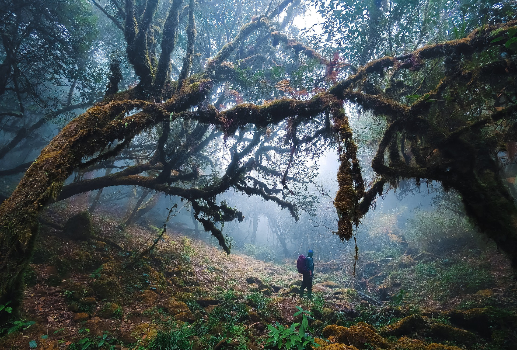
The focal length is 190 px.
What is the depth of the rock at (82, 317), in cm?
418.8
